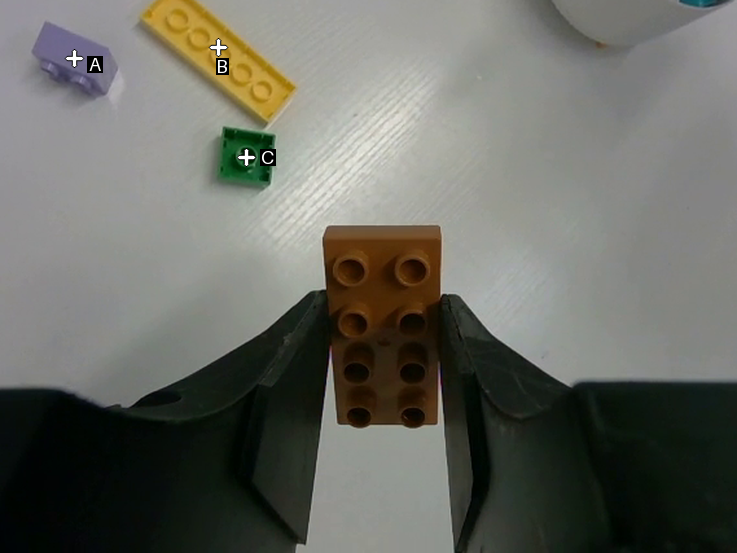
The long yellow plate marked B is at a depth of 0.315 m.
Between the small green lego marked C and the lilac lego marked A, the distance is 0.103 m.
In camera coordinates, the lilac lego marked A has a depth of 0.268 m.
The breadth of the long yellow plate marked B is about 0.034 m.
